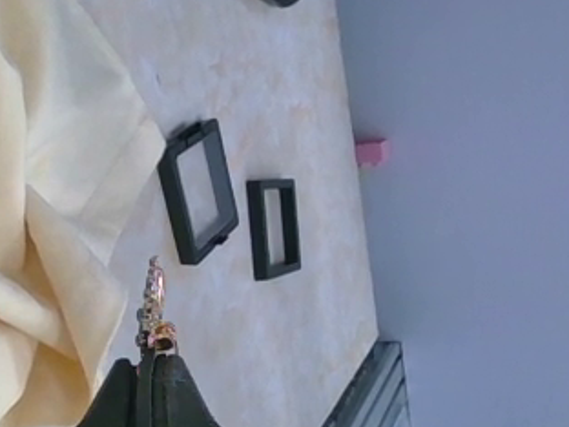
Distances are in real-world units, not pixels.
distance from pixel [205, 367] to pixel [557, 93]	48 centimetres.
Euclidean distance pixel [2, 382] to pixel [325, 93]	51 centimetres.
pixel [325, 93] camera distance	73 centimetres.
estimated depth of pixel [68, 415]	29 centimetres.
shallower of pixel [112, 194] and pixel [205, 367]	Pixel [112, 194].
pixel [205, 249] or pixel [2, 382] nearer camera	Pixel [2, 382].
